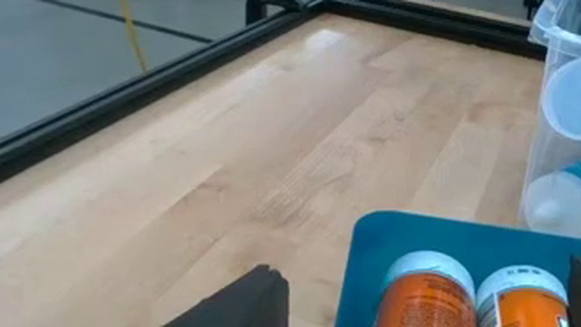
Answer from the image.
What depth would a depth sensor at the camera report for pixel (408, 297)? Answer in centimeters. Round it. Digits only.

26

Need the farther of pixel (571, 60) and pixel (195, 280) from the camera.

pixel (195, 280)

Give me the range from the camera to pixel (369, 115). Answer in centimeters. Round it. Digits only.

56

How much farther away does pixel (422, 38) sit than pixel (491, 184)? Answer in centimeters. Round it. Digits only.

33

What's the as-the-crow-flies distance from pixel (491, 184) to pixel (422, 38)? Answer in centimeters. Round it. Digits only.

38

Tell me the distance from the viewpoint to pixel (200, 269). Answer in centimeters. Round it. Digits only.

36

